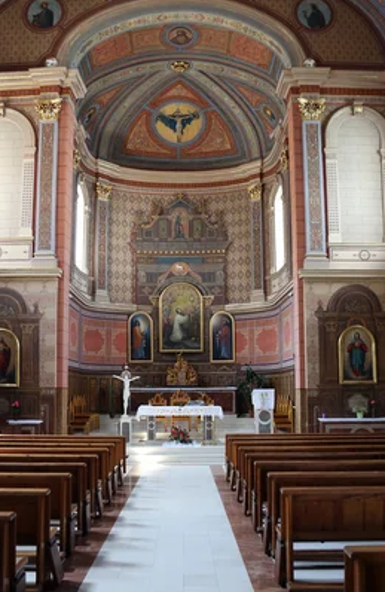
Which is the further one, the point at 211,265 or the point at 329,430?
the point at 211,265

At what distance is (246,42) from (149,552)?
20.3 meters

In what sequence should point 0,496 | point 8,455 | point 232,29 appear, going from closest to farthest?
point 0,496 < point 8,455 < point 232,29

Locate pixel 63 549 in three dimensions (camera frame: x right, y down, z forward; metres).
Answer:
(-1.37, 2.68, 6.67)

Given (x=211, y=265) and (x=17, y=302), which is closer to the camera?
(x=17, y=302)

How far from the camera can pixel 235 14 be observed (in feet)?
71.6

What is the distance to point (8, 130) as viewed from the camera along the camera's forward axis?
21.0 meters

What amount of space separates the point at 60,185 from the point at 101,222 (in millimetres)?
7372

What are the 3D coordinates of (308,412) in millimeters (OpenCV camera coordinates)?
(3525, 3555, 19448)

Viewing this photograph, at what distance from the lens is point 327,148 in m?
21.1

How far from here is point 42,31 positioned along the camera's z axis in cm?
2136

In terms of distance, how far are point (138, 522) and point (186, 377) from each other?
1824cm

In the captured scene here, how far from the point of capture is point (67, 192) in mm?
20888

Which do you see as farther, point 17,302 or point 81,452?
point 17,302

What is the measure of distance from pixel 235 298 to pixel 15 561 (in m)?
24.1

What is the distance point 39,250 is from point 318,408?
32.5 ft

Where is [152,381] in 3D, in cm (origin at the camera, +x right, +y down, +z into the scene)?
(-172, 367, 2733)

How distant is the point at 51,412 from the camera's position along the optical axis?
19064 millimetres

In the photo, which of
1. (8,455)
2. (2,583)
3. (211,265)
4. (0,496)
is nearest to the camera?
(2,583)

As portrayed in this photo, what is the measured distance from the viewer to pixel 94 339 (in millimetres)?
26551

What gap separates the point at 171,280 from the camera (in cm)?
2873

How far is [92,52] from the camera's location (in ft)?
76.1

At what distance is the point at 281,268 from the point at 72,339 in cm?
858
